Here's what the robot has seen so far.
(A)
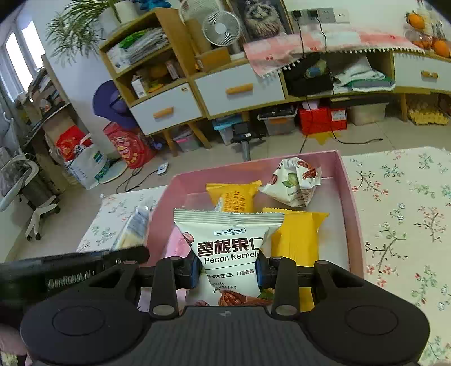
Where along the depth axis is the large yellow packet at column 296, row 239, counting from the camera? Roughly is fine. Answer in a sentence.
Seen from the camera, the large yellow packet at column 296, row 239 lies at a depth of 174 mm.
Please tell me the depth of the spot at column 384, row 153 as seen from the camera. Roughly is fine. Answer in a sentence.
The z-distance from the camera to the spot at column 384, row 153 is 263 mm.
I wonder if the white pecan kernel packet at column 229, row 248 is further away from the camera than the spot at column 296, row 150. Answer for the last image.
no
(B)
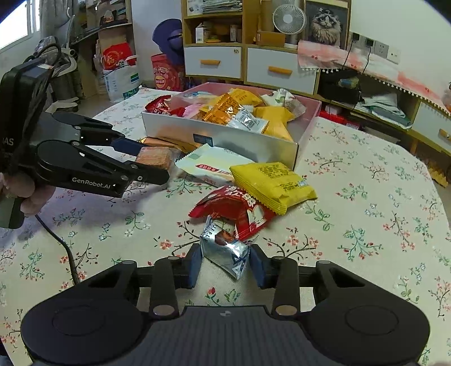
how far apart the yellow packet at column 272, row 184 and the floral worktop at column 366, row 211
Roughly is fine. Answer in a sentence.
The direct distance between the yellow packet at column 272, row 184 and the floral worktop at column 366, row 211 works out to 135 mm.
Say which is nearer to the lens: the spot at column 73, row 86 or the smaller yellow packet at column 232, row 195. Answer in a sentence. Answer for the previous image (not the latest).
Between the spot at column 73, row 86 and the smaller yellow packet at column 232, row 195, the one closer to the camera is the smaller yellow packet at column 232, row 195.
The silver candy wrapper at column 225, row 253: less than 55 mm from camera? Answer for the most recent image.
no
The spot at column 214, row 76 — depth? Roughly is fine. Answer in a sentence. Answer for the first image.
The spot at column 214, row 76 has a depth from the camera of 787 mm.
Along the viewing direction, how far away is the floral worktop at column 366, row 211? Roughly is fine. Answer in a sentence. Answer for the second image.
The floral worktop at column 366, row 211 lies at roughly 207 mm from the camera.
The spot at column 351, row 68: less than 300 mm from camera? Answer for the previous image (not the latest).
no
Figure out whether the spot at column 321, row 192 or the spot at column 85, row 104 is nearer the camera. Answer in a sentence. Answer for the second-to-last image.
Of the spot at column 321, row 192 and the spot at column 85, row 104, the one nearer the lens is the spot at column 321, row 192.
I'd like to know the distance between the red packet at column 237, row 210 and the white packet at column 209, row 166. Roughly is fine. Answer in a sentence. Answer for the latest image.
The 3D distance between the red packet at column 237, row 210 and the white packet at column 209, row 166 comes to 84 mm.
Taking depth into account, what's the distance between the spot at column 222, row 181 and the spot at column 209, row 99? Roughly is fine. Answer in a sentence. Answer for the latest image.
The distance separating the spot at column 222, row 181 and the spot at column 209, row 99 is roughly 225 mm.
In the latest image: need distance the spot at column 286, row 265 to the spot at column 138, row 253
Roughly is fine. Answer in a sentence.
The actual distance between the spot at column 286, row 265 and the spot at column 138, row 253 is close to 135 mm.
